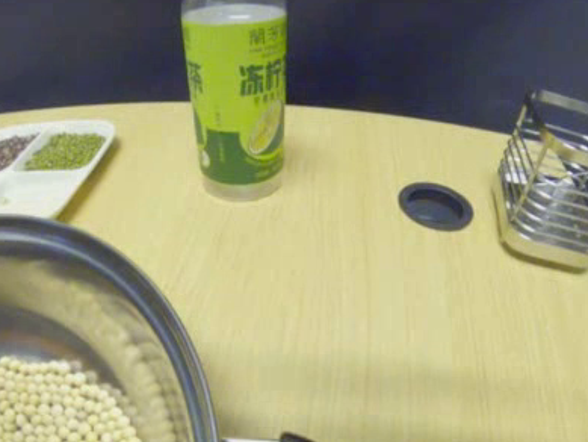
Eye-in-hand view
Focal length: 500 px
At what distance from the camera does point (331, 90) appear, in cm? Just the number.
59.7
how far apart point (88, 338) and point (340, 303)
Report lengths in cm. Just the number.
14.8
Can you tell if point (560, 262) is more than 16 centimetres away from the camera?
Yes
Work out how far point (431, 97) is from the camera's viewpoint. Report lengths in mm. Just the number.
592
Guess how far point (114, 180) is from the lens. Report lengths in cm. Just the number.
38.4
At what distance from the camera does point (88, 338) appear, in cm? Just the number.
20.4
